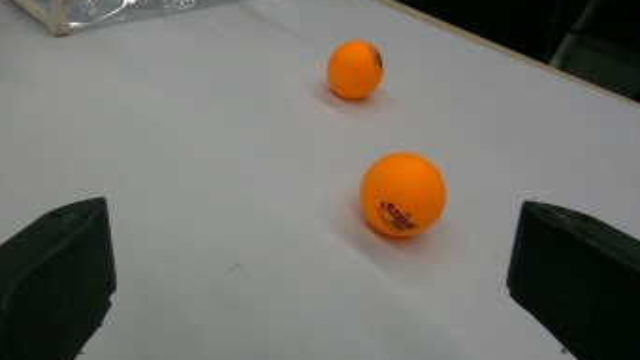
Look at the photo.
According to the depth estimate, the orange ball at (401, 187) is 181 millimetres from the camera.
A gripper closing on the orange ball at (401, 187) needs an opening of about 38 millimetres.
